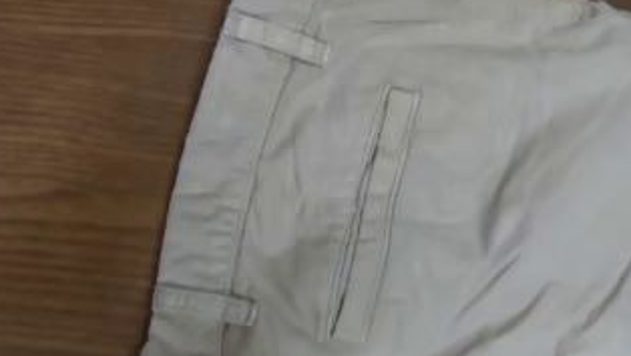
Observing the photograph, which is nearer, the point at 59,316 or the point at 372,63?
the point at 59,316

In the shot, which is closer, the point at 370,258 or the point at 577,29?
the point at 370,258

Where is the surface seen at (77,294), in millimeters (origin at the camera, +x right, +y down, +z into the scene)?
(-122, 60, 340)

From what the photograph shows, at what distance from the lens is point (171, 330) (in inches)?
13.42

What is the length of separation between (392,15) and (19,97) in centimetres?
20.4

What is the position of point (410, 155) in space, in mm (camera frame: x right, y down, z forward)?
(54, -12, 364)

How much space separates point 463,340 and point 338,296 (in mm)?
74

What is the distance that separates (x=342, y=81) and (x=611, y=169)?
0.546 feet

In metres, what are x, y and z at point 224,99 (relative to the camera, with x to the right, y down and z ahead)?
(-0.049, -0.042, 0.360)

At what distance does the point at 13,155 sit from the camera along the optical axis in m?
0.35

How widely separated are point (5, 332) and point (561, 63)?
0.34 m

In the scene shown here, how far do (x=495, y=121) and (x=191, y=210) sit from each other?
17.6 cm

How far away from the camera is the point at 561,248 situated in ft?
1.20

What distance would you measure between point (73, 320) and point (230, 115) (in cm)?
13.3

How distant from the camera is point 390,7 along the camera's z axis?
37.5 centimetres

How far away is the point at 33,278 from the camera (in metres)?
0.34

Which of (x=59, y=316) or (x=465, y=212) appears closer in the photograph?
(x=59, y=316)

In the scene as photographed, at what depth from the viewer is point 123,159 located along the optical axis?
13.83 inches

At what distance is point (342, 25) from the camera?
371 mm

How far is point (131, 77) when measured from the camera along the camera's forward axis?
0.36 metres

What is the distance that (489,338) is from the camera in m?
0.35
